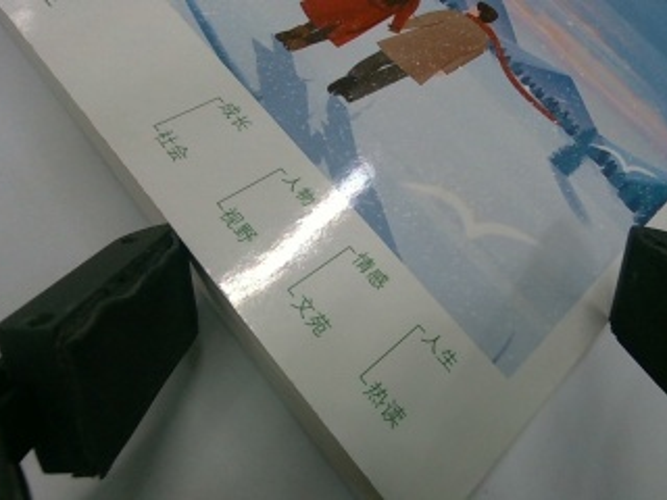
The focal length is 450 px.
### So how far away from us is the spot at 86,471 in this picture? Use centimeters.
approximately 6.6 centimeters

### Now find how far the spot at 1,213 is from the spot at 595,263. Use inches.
approximately 6.0 inches

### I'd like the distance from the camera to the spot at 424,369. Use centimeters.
approximately 9.1 centimeters

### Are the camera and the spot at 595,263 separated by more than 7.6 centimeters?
yes

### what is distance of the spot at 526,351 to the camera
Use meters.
approximately 0.095 meters

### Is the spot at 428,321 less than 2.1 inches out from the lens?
no

